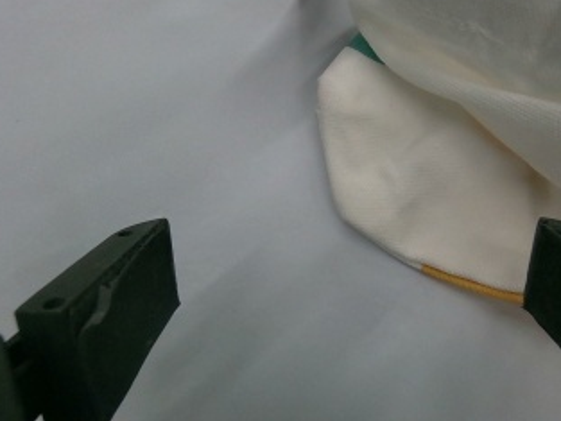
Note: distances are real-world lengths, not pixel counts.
The Euclidean distance from the point at (x=13, y=111) to the point at (x=158, y=360) measures 0.10 m.
Comparing how far the point at (x=223, y=52) and the point at (x=158, y=360) are from the camera, the farther is the point at (x=223, y=52).
From the look of it, the point at (x=122, y=235) is 0.08 m from the camera.
